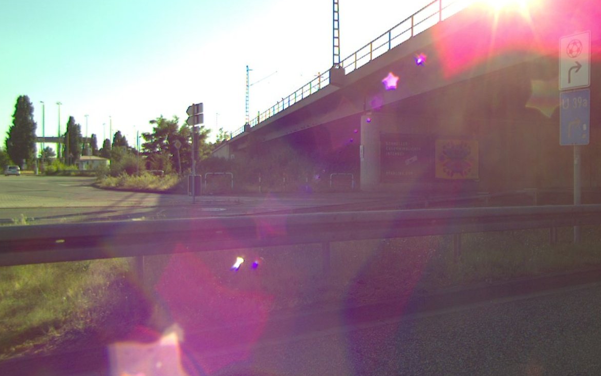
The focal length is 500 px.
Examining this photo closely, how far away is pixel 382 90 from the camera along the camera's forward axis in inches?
1146

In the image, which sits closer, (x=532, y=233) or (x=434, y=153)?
(x=532, y=233)

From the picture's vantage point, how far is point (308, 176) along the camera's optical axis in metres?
34.0

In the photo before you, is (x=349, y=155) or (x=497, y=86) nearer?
(x=497, y=86)

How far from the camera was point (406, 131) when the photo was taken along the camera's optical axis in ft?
101

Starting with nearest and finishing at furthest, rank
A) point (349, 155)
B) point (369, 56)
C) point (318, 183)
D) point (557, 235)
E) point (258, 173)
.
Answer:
point (557, 235) → point (369, 56) → point (318, 183) → point (258, 173) → point (349, 155)

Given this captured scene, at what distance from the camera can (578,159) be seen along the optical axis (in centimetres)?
3681

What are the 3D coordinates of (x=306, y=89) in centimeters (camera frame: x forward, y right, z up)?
(3819, 54, 724)

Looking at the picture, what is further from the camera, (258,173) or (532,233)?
(258,173)

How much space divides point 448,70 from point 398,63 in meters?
3.71

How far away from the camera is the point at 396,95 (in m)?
26.6

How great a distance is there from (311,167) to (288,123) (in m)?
19.1

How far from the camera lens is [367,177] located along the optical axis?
3035 centimetres

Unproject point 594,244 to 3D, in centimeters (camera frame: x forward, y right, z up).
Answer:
(776, 465, -86)

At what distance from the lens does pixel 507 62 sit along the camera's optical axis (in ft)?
58.0

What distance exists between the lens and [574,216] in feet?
24.2

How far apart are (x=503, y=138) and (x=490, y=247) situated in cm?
2937

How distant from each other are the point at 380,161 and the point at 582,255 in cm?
2374

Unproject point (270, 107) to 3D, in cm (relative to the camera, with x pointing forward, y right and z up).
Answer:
(5376, -313, 822)

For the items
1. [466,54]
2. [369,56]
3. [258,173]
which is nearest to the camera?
[466,54]

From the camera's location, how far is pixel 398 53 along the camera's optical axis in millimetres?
21851

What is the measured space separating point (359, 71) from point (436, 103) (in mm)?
6337

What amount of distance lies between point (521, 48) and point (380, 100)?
12.4 metres
